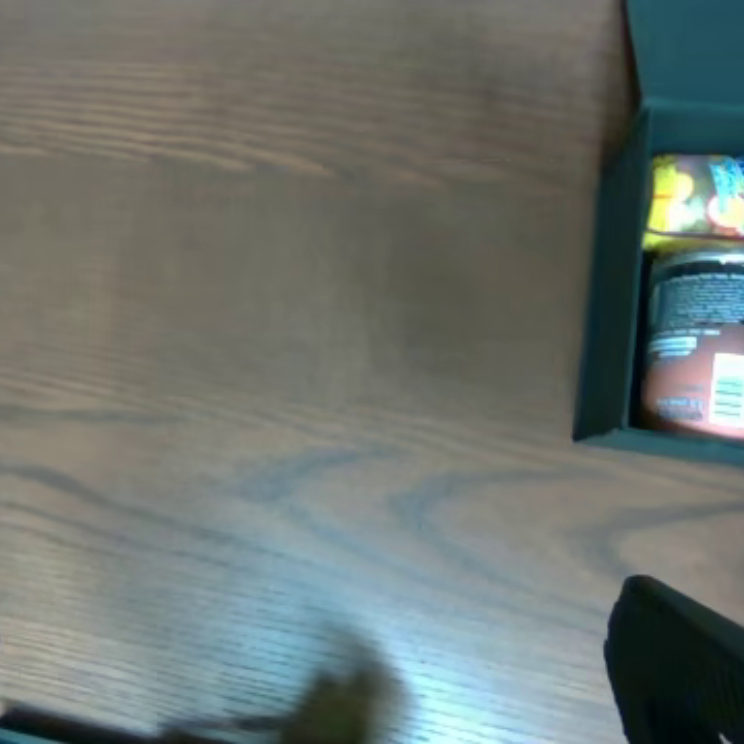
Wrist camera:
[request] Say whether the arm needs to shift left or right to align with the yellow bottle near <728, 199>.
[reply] Going by the photo, right.
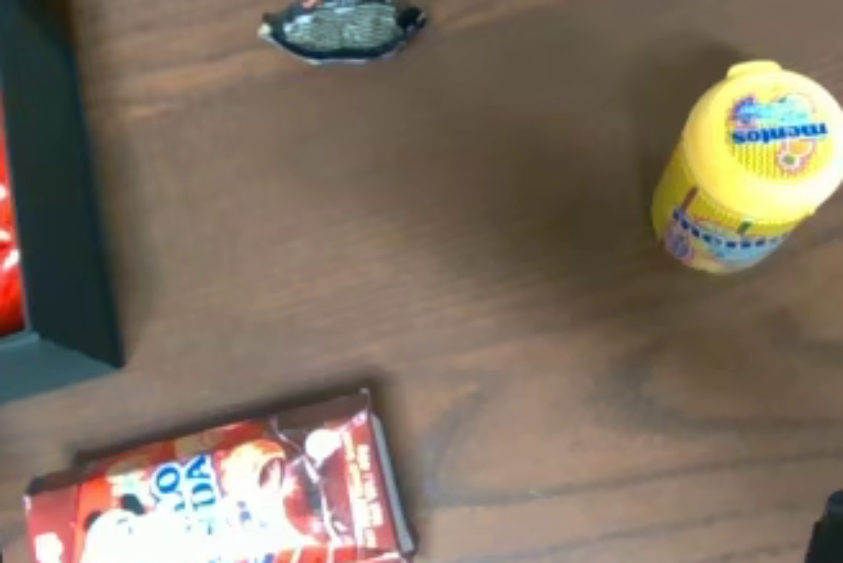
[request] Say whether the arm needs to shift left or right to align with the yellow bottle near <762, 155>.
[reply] Going by the photo, right.
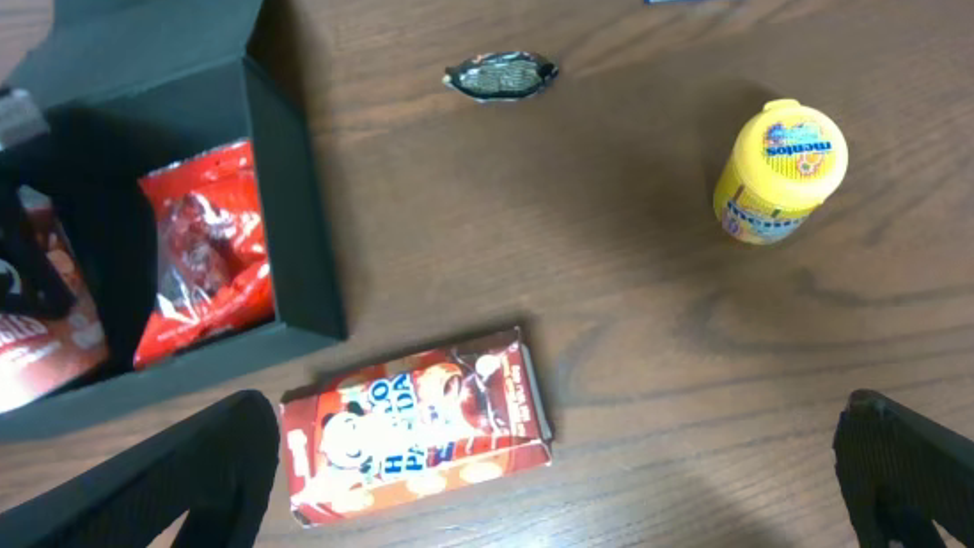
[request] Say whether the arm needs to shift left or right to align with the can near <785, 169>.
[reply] Going by the photo, right.
